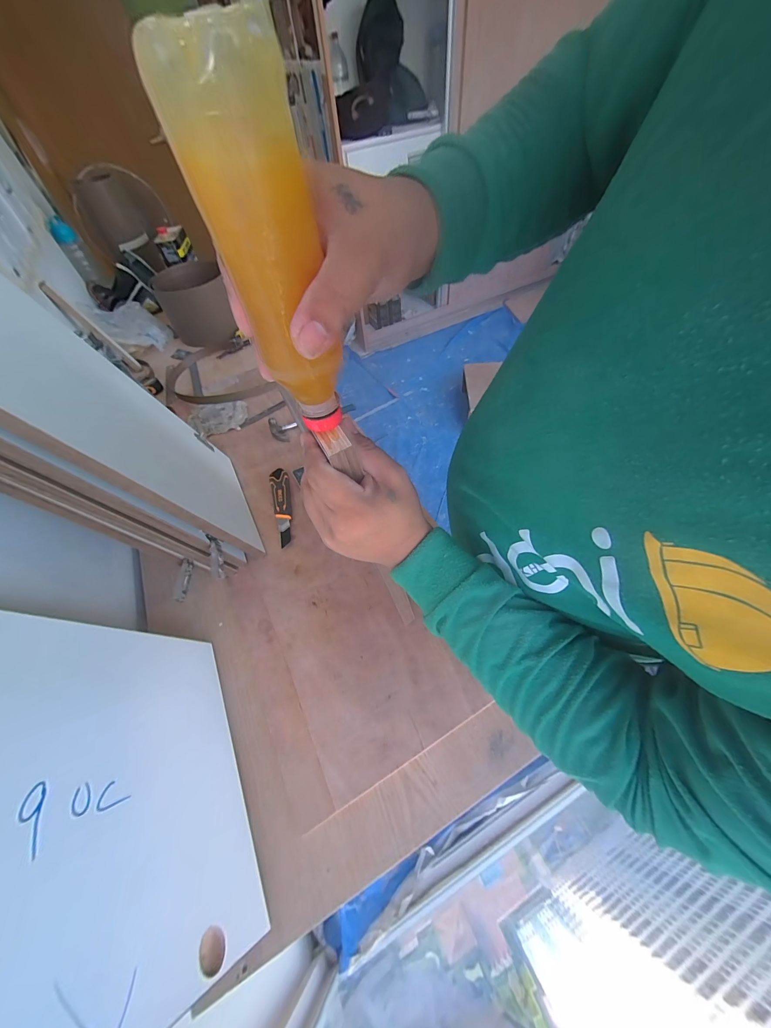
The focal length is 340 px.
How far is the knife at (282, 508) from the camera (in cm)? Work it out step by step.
Opposite edges: (277, 468), (288, 544)
Actual size across the line of sight ~ 18.5 cm
Apparent size = sqrt((288 - 277)**2 + (544 - 468)**2) = 77 px
Distance from the camera = focal length * actual size / apparent size = 340 * 18.5 / 77 = 81.7 cm
